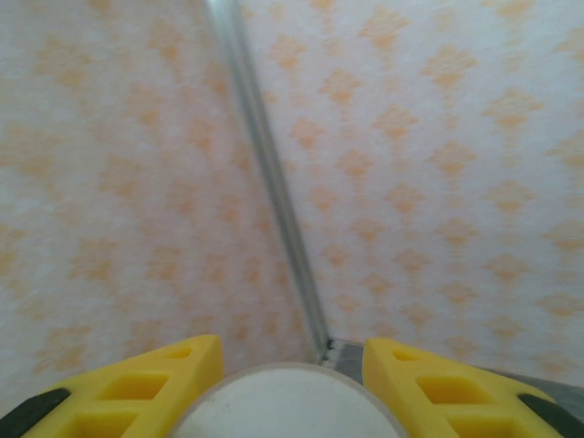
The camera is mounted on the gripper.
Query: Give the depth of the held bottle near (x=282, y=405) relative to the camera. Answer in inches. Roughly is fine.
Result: 3 in
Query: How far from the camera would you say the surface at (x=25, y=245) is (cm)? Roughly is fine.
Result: 33 cm
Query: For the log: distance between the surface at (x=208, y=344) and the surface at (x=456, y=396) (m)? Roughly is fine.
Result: 0.05 m
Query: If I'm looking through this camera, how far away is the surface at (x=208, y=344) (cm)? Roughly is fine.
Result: 8 cm
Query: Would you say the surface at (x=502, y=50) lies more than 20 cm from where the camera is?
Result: yes
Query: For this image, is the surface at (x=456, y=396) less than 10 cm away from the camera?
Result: yes
